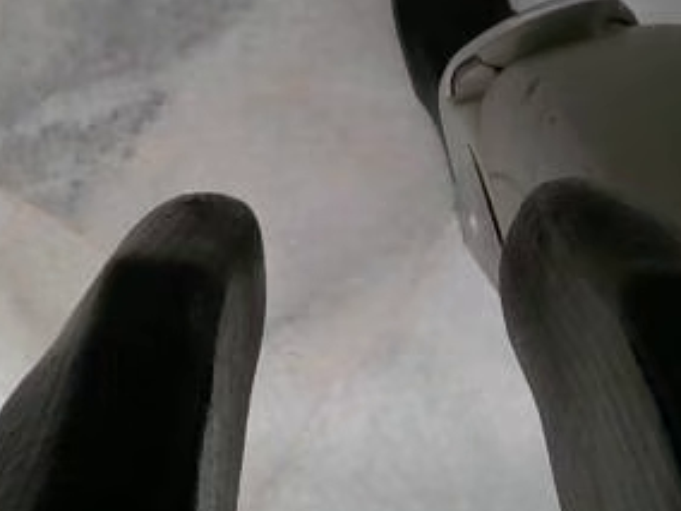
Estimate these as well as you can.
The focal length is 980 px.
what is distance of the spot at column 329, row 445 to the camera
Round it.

71 centimeters

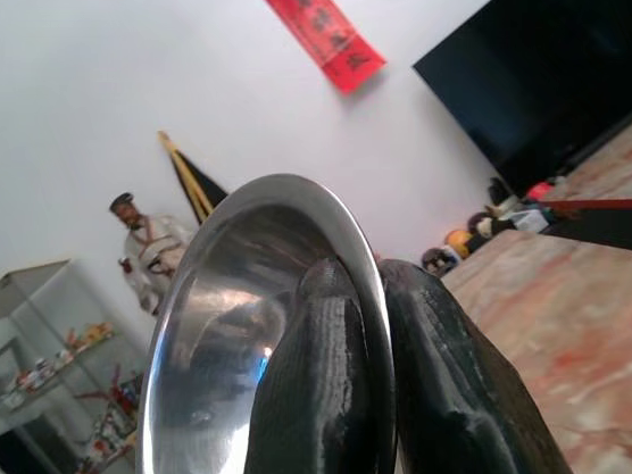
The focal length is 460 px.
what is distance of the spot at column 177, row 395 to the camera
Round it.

17 centimeters

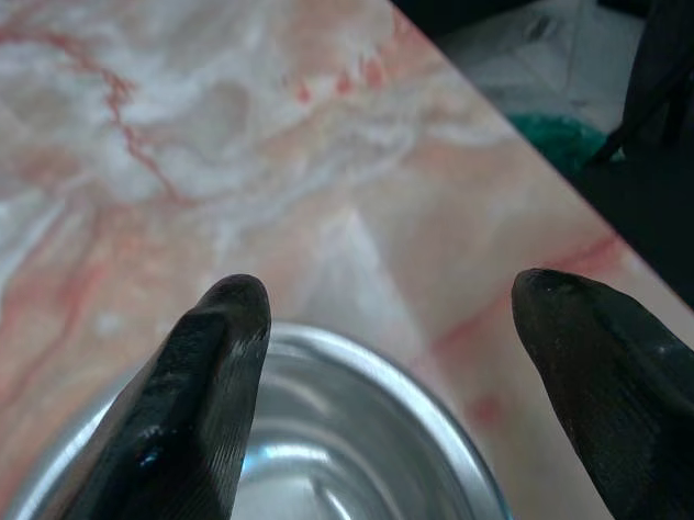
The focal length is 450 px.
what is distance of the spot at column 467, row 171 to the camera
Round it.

20 centimeters

